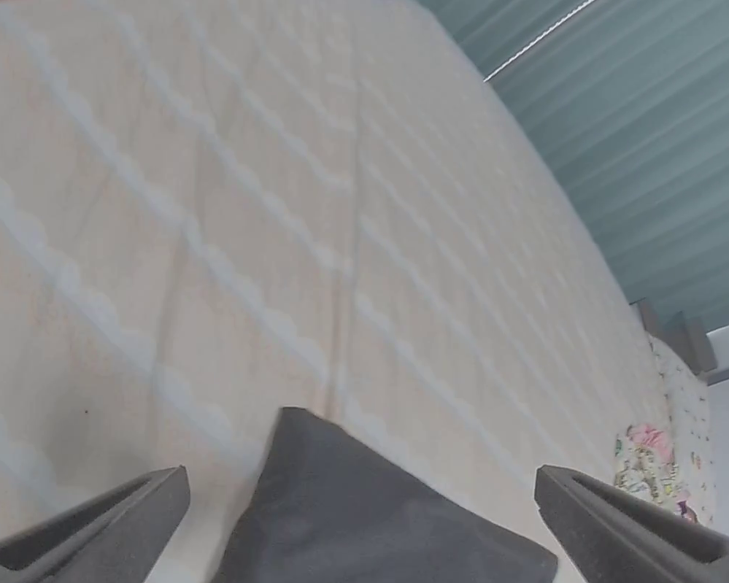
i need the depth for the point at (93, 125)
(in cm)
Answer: Depth: 19.3 cm.
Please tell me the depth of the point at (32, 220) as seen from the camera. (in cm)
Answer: Around 15.3 cm.
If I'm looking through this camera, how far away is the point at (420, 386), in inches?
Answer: The point at (420, 386) sits about 12.2 in away.
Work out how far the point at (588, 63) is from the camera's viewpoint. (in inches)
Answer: About 45.9 in from the camera.
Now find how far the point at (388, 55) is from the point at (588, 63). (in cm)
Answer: Around 109.6 cm, point to point.
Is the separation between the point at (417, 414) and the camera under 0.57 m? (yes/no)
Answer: Yes
